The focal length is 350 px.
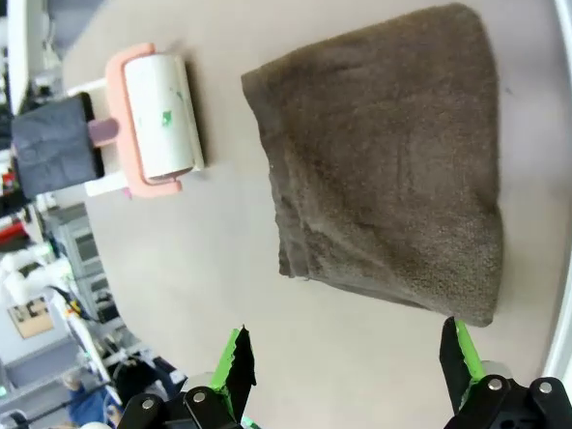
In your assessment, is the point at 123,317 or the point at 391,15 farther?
the point at 123,317

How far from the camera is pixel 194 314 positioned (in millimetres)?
429

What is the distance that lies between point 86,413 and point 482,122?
2596 mm

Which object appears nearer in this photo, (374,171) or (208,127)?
(374,171)

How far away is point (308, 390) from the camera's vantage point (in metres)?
0.31

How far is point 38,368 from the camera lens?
161.88 inches

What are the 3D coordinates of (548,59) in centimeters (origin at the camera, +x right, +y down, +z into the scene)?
(12.1, -7.3, 11.9)

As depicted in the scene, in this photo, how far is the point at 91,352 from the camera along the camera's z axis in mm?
1841

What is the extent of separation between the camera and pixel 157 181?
288 millimetres

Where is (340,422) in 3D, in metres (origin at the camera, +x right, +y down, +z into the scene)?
(0.053, 0.197, 0.293)

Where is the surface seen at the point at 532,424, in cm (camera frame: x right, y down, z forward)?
(6.4, 5.2, 6.2)

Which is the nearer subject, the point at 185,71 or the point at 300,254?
the point at 300,254

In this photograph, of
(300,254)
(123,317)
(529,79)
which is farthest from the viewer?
(123,317)

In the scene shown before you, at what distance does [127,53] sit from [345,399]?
0.35 m

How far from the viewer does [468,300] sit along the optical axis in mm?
171

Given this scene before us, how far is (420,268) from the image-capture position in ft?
0.61

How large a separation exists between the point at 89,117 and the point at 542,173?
31.8cm

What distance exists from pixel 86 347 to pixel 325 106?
7.624ft

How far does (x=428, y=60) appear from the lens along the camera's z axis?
0.500ft

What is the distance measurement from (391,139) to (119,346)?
2.27 metres

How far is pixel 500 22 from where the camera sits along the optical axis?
0.13m

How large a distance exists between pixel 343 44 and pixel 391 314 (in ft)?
0.56

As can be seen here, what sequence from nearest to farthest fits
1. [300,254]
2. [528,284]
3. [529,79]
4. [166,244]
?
[529,79] < [528,284] < [300,254] < [166,244]
